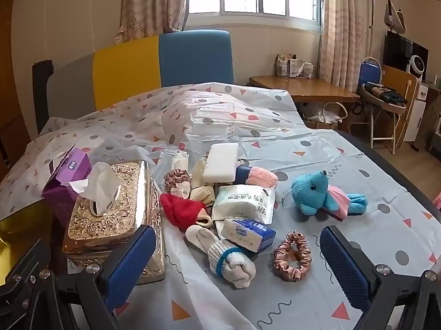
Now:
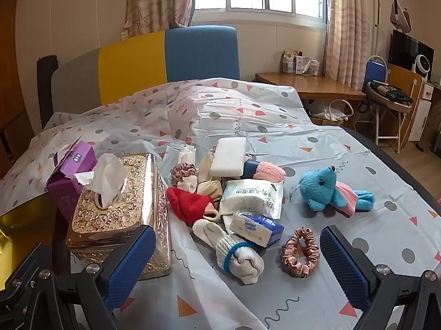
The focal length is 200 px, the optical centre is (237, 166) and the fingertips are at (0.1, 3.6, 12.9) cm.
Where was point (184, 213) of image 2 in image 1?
[177, 219]
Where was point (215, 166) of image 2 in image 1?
[207, 172]
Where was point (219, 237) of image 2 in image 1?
[211, 243]
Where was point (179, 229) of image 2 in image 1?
[172, 234]
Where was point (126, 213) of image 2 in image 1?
[119, 220]
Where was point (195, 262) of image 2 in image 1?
[188, 267]
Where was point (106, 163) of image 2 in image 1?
[100, 171]
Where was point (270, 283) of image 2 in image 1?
[262, 287]
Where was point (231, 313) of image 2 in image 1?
[224, 317]
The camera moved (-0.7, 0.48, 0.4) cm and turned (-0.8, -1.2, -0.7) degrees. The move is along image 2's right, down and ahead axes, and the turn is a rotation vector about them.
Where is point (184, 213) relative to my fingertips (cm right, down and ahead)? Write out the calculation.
Match in image 1: (177, 219)
Lens distortion: small
Corrected for the turn = (177, 219) rotated by (0.8, 1.2, 0.7) degrees = (181, 215)
Parallax in x = 181 - 184 = -3 px, too small to triangulate
Depth by eye: about 30.3 cm
Right of the camera: about -8.4 cm
Down from the camera: about 7.4 cm
From the fingertips = (right, down, depth) - fingertips = (-8.4, 7.4, 30.3) - (0.1, 3.6, 12.9) = (-8.5, 3.8, 17.4) cm
Between the fingers? no
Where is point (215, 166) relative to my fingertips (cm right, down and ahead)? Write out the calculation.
Match in image 1: (207, 172)
Lens distortion: small
Corrected for the turn = (207, 172) rotated by (0.8, 1.2, 0.7) degrees = (211, 169)
Parallax in x = 211 - 215 = -4 px, too small to triangulate
Depth by eye: about 35.8 cm
Right of the camera = (x - centre x) * depth / focal length = (215 - 237) * 35.8 / 200 = -3.9 cm
Down from the camera = (y - centre y) * depth / focal length = (166 - 166) * 35.8 / 200 = 0.0 cm
From the fingertips = (right, down, depth) - fingertips = (-3.9, 0.0, 35.8) - (0.1, 3.6, 12.9) = (-4.0, -3.6, 22.9) cm
Between the fingers? no
